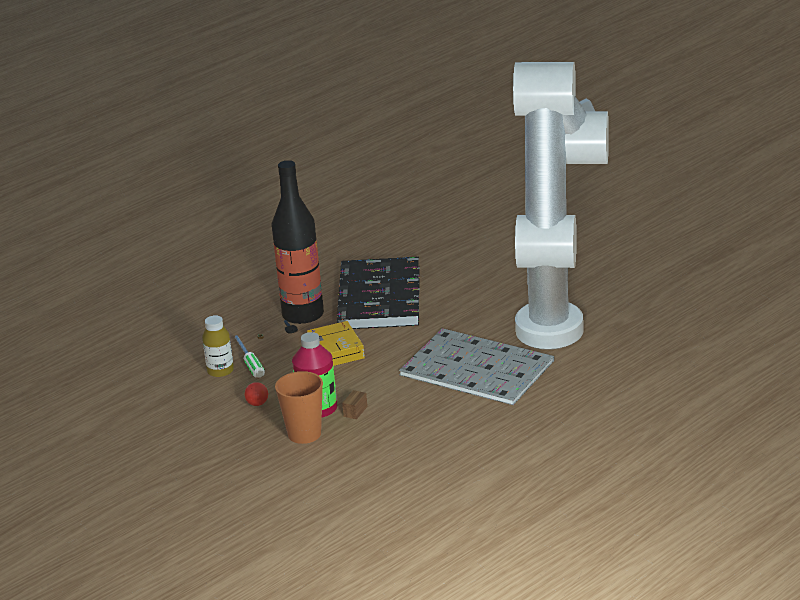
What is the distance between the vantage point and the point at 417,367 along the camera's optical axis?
3.480m

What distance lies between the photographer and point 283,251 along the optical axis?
3579 millimetres

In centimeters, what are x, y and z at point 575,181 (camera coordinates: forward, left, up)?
(404.4, -34.8, 23.5)

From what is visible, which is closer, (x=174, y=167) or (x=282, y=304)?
(x=282, y=304)

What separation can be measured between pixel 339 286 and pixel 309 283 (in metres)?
0.113

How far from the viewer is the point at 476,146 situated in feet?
13.805

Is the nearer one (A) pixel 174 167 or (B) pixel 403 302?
(B) pixel 403 302

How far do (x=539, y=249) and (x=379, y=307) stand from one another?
0.355 m

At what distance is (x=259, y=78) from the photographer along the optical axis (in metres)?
4.575

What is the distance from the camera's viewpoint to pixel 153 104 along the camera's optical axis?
449.6 cm

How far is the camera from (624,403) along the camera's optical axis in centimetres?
336.0

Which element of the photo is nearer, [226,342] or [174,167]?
[226,342]

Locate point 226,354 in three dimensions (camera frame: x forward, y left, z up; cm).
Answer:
(350.1, 29.8, -9.4)

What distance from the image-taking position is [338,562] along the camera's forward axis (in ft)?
10.006

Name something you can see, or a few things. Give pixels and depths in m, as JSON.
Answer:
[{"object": "cup", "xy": [301, 405], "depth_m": 3.275}, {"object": "bottle", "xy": [296, 252], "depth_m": 3.575}]

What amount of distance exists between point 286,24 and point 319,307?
135.8 centimetres

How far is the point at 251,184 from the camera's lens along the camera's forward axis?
4131mm

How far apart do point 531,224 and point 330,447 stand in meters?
0.513
